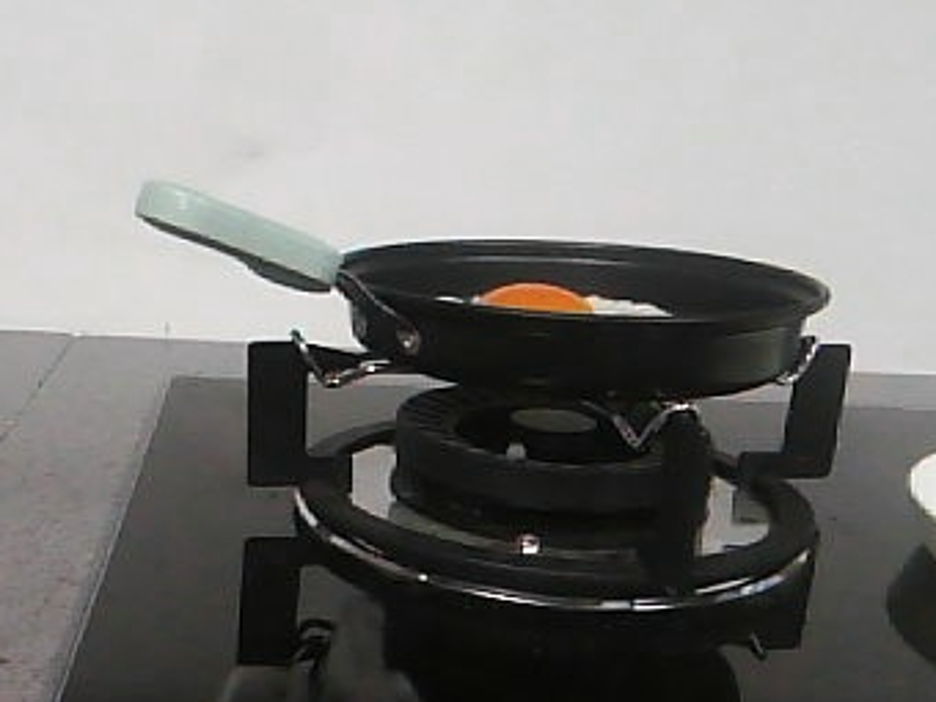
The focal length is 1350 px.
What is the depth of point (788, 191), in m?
0.71
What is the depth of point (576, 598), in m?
0.40
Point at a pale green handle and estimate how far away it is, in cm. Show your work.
Position in the image: (279, 251)
Edges: (137, 198), (335, 275)
Apparent span = sqrt((335 - 137)^2 + (275 - 198)^2) = 212 px
Actual span: about 6.1 cm
Depth = focal length * actual span / apparent span = 1350 * 6.1 / 212 = 38.8 cm
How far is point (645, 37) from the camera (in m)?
0.68
